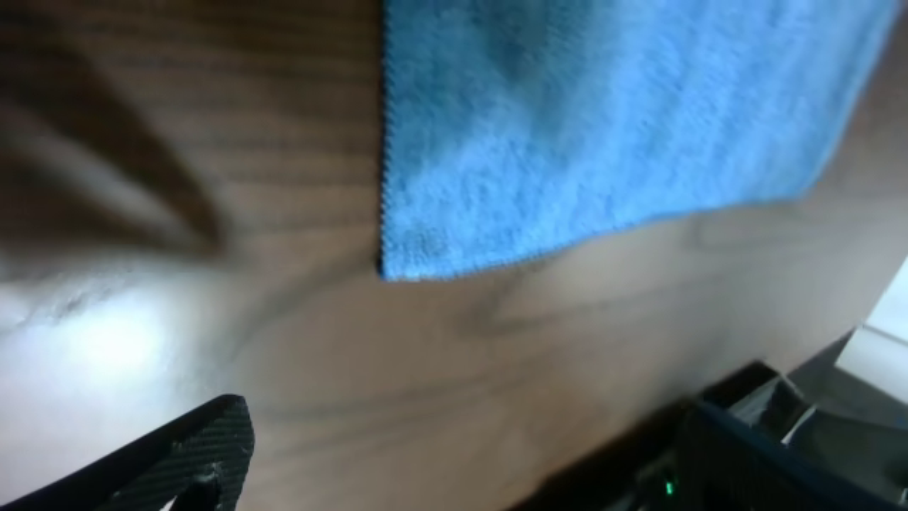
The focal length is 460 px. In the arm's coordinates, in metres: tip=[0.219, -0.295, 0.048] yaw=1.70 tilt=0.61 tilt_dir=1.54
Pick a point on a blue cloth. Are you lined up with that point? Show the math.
Blue cloth: pixel (593, 115)
Spot straight below the gripper: (346, 289)
Offset right in the image ≈ 0.091 m
Offset up in the image ≈ 0.040 m
Image right, in the arm's axes = (cos(yaw), sin(yaw)) = (cos(1.70), sin(1.70)) = (-0.129, 0.992)
Image up, in the arm's axes = (-sin(yaw), cos(yaw)) = (-0.992, -0.129)
Move = offset right · image right + offset up · image up = 0.091 · (-0.129, 0.992) + 0.040 · (-0.992, -0.129) = (-0.051, 0.085) m
Goal = tip + move = (0.219, -0.295) + (-0.051, 0.085) = (0.168, -0.210) m
Distance to move = √((-0.051)² + 0.085²) = 0.099 m
Lined up (within 0.02 m)? 0.099 ≥ 0.02, so no
